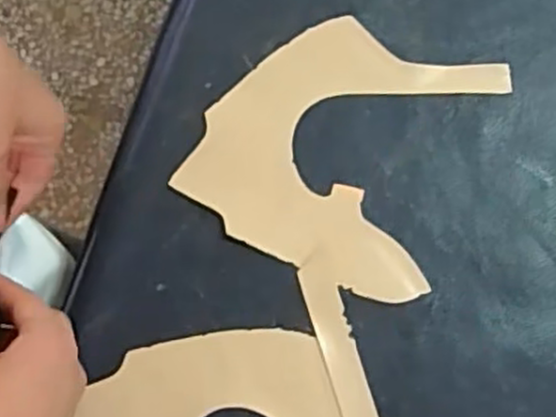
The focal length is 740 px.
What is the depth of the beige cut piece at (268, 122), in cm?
44.6
